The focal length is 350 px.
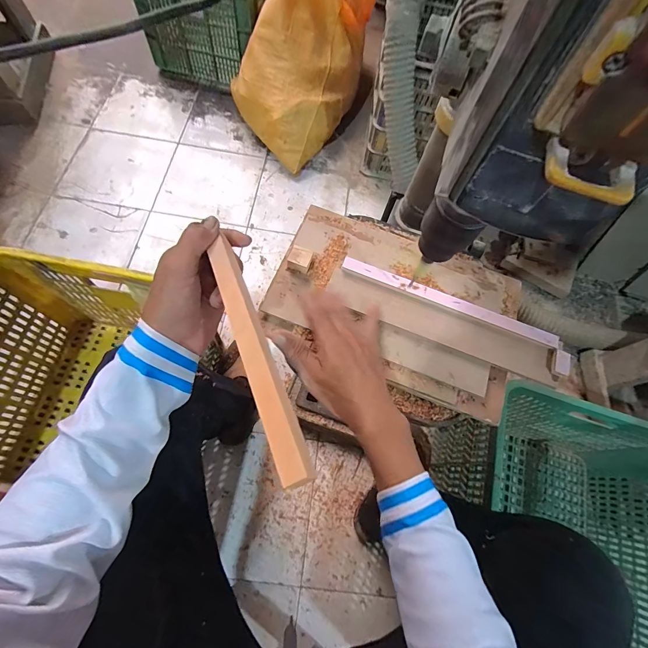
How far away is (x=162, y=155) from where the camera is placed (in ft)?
3.62

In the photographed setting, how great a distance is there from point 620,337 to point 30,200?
167.9 cm

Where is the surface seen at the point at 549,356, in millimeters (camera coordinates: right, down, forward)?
(280, 40, 429)

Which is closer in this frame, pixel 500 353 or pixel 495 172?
pixel 495 172

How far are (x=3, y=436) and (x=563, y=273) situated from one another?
145.4 cm

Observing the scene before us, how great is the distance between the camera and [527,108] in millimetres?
122

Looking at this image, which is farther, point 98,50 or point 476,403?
point 98,50

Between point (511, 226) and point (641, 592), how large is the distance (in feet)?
2.94

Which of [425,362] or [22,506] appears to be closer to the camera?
[22,506]

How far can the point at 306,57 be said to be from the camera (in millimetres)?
1039

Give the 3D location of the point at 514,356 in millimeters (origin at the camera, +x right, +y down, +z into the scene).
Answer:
(238, 41, 430)

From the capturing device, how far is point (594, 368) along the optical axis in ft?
2.94

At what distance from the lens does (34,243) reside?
3.068 feet

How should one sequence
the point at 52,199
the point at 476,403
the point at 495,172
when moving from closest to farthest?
the point at 495,172 → the point at 476,403 → the point at 52,199

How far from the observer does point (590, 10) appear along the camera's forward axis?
3.79 inches

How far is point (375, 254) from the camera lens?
1.560 feet

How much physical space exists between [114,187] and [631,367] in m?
1.48

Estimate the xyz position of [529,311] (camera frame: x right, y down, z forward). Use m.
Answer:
(0.581, -0.035, 0.974)

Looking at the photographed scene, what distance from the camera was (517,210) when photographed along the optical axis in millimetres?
159

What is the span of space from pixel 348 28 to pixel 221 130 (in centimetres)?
51.7

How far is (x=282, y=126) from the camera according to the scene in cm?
105.8

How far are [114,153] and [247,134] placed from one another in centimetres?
42.7

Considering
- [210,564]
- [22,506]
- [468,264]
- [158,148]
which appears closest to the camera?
[22,506]
